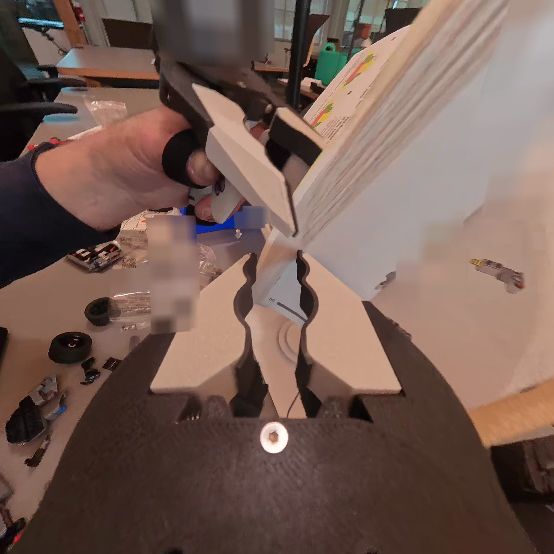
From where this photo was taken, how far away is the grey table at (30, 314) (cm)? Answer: About 37.4 centimeters
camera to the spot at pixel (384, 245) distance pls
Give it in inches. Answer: About 6.1 inches
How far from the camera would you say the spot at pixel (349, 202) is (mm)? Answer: About 129 millimeters
